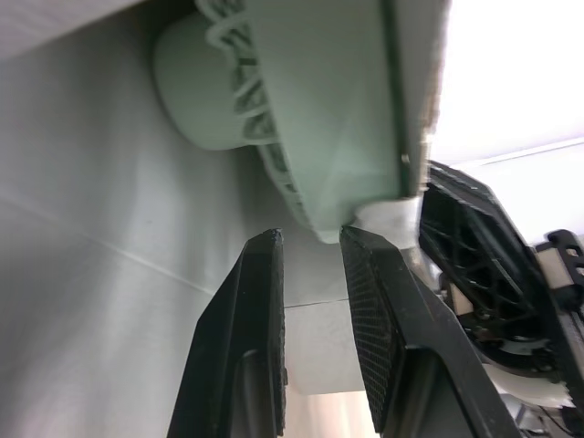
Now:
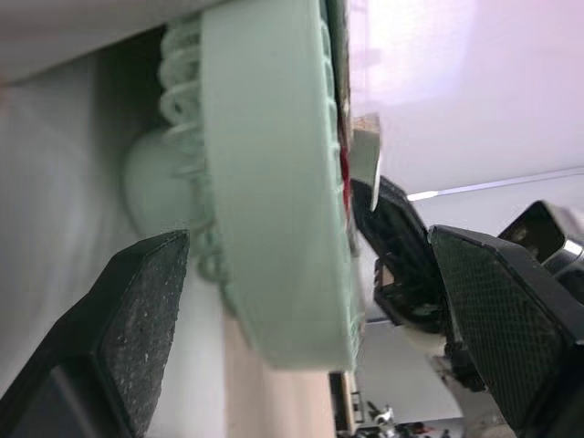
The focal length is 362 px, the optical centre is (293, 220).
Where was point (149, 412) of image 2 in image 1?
on the gripper
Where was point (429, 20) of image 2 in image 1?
out of view
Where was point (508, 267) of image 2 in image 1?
on the gripper
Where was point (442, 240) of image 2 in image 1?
on the gripper
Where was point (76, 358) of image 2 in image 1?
on the gripper
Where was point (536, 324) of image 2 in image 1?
on the gripper
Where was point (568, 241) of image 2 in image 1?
out of view
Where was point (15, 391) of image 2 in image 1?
on the gripper
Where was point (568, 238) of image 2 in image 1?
out of view
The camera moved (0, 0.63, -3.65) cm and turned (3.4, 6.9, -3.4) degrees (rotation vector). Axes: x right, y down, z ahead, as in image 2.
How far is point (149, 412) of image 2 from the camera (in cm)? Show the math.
Match in image 1: it moves with the camera, so can't triangulate
Estimated depth: about 7.0 cm
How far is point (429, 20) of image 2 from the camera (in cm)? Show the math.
Match in image 1: out of view, so can't triangulate
Estimated depth: about 71.6 cm
